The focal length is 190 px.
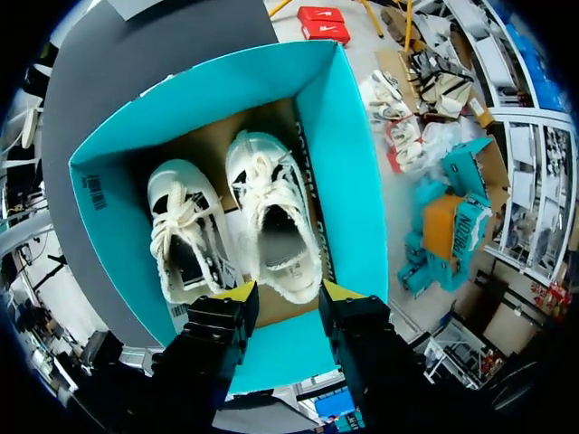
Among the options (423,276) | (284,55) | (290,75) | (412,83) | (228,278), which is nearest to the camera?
(284,55)

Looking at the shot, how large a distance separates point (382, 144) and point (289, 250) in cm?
110.8

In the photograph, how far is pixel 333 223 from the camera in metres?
0.257

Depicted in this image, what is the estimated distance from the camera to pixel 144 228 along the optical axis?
0.212 m

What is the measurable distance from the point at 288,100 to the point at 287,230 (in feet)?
0.620

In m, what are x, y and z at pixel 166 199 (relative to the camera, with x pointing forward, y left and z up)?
(0.204, 0.155, 0.019)

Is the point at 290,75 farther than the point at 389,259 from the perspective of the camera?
No

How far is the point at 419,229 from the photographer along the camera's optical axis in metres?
1.175

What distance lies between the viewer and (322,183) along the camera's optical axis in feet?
0.807

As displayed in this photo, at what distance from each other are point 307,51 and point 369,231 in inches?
7.16

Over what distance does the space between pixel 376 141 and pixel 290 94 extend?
1.015 m

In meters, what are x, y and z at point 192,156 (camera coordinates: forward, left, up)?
(0.247, 0.145, 0.086)

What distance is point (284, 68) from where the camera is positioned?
0.143 meters

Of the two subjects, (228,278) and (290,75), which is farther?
(228,278)

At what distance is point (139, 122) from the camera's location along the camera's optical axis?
4.96 inches

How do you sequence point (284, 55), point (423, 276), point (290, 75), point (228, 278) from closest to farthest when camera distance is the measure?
1. point (284, 55)
2. point (290, 75)
3. point (228, 278)
4. point (423, 276)

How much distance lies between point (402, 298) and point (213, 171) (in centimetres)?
181.1

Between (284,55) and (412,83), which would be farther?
(412,83)

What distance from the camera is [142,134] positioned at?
0.155 m

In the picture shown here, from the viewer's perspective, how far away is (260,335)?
0.323 m

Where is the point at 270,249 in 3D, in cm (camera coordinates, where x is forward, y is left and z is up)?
(22.8, 2.3, -4.1)

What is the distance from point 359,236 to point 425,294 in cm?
195.7

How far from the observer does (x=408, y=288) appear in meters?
1.289
